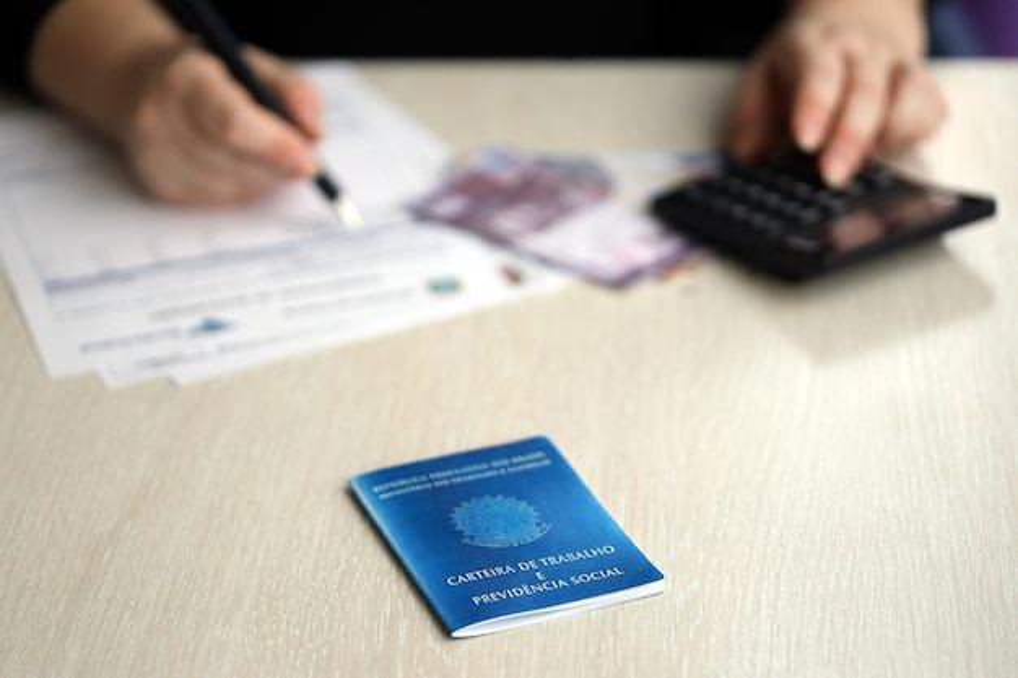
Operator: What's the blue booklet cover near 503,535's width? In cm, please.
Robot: approximately 8.8 centimeters
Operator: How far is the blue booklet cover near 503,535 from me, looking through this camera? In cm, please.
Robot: approximately 84.7 centimeters
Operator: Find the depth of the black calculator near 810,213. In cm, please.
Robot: approximately 105.5 centimeters
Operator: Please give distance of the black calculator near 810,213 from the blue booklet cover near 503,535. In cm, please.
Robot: approximately 30.6 centimeters
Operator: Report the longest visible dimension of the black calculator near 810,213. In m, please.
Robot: approximately 0.185 meters
